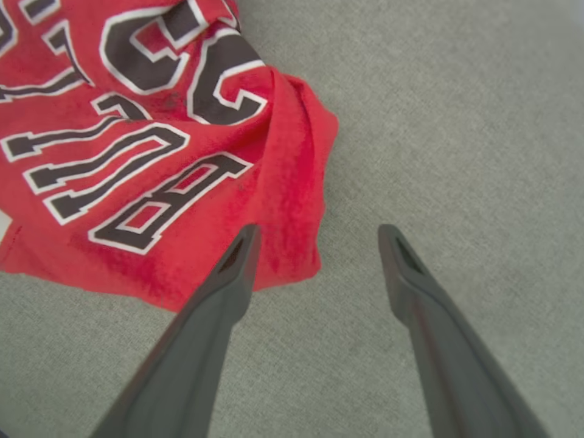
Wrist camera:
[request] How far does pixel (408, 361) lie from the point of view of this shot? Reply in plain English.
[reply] Its depth is about 17.8 cm.
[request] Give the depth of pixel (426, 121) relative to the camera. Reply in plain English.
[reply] Approximately 18.1 cm.
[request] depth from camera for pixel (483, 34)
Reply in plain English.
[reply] It's 19.0 cm away.
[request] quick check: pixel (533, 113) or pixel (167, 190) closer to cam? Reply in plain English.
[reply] Pixel (167, 190) is closest.
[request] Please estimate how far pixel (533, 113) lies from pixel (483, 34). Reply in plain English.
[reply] Approximately 6.6 cm.
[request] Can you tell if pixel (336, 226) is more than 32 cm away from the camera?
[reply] No
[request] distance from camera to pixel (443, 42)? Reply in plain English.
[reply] The depth is 18.6 cm.
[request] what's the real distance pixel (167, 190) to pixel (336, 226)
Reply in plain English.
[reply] Straight line: 9.2 cm.
